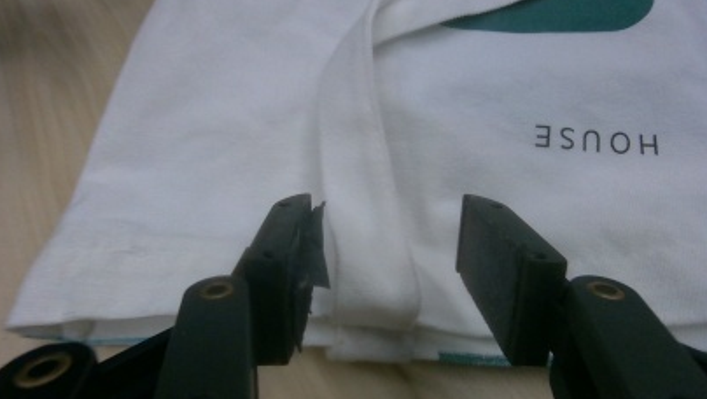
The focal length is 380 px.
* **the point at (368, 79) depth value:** 6.6 inches.
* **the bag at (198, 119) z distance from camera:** 7.1 inches.
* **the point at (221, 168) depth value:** 6.5 inches.
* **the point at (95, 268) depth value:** 4.5 inches.
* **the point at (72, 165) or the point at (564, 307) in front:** The point at (564, 307).
